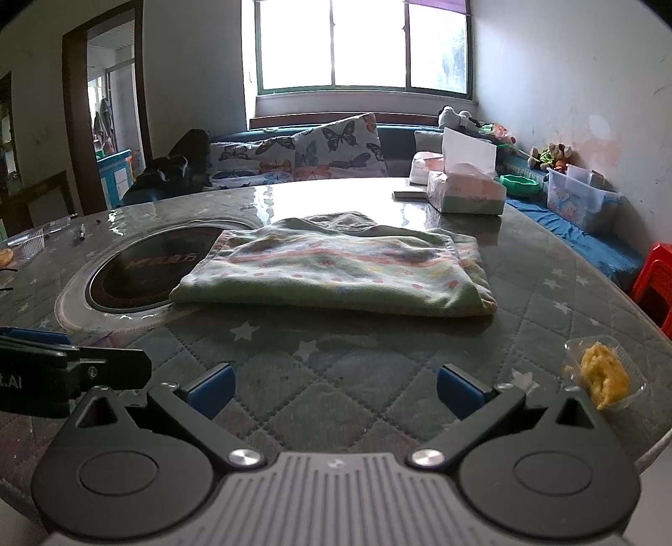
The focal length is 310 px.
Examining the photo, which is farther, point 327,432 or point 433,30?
point 433,30

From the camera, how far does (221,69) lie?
66.33 inches

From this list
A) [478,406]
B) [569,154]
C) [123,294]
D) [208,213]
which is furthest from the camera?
[569,154]

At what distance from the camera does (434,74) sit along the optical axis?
94.92 inches

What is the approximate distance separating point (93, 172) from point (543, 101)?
146.88 inches

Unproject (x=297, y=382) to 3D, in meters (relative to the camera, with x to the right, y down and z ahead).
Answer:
(-0.026, 0.063, 0.210)

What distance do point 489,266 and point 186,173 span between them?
5.482 feet

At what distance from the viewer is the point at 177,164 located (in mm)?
1463

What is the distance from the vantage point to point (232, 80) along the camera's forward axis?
5.737 feet

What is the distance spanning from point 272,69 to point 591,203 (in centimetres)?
273.2

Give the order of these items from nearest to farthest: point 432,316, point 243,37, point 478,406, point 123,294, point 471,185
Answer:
1. point 478,406
2. point 432,316
3. point 123,294
4. point 471,185
5. point 243,37

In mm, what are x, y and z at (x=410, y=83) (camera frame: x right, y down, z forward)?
(713, -1973, 2438)

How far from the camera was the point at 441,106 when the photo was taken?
8.028 ft

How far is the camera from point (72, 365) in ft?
0.276

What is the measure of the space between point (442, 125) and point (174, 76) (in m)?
2.018

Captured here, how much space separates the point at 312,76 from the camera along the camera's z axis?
7.837ft

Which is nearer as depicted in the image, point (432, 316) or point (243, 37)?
point (432, 316)

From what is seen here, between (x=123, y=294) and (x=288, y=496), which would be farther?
(x=123, y=294)

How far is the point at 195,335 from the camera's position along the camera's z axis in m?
0.252

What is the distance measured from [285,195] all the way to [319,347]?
43.7 centimetres

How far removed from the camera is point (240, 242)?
1.208 ft

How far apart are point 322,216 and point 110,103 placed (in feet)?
14.857

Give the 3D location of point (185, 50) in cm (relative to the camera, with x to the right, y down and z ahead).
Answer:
(-107.4, -172.3, 154.4)
